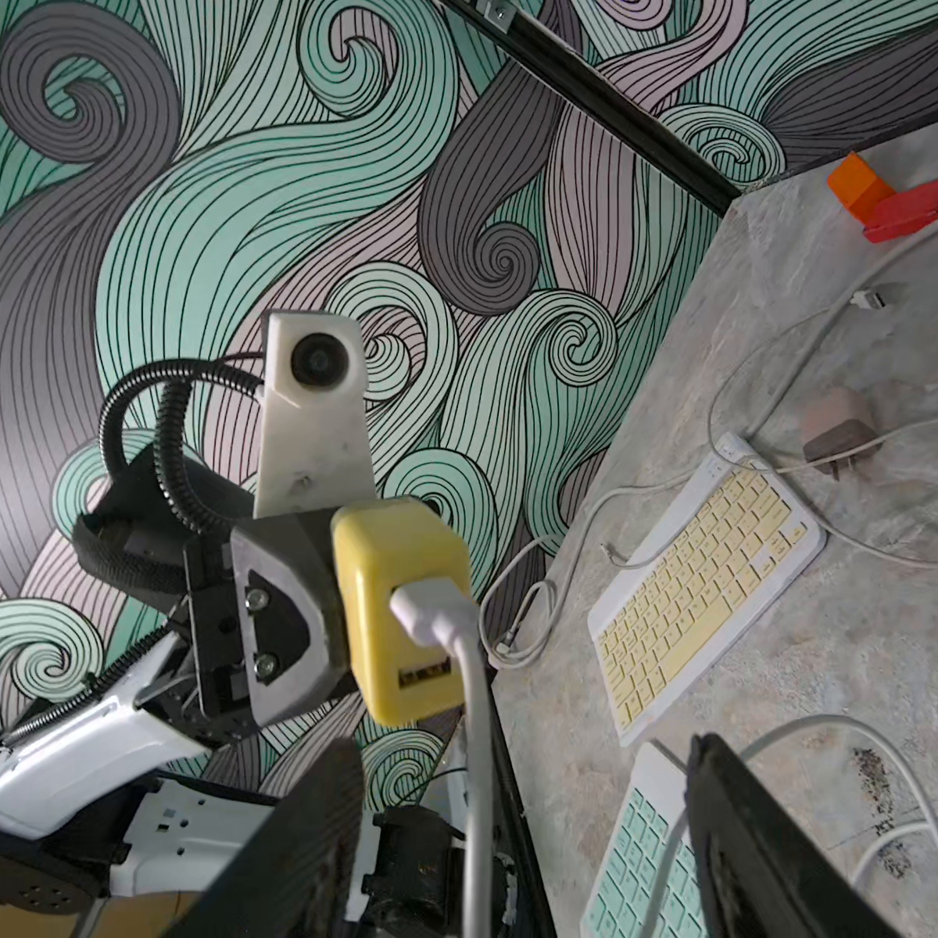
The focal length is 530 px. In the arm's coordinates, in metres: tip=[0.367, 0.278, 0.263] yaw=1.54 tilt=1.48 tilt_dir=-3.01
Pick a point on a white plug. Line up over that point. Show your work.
White plug: pixel (430, 616)
Going straight down, the gripper lands: right of the image
Gap right in the image ≈ -0.006 m
Gap up in the image ≈ 0.027 m
Image right, in the arm's axes = (cos(yaw), sin(yaw)) = (cos(1.54), sin(1.54)) = (0.031, 1.000)
Image up, in the arm's axes = (-sin(yaw), cos(yaw)) = (-1.000, 0.031)
Move = gap right × image right + gap up × image up = -0.006 × (0.031, 1.000) + 0.027 × (-1.000, 0.031) = (-0.027, -0.005) m
New position = tip + move = (0.367, 0.278) + (-0.027, -0.005) = (0.340, 0.273) m
Length of the move = √((-0.027)² + (-0.005)²) = 0.027 m
Lined up before moving (within 0.02 m)? 0.027 ≥ 0.02, so no
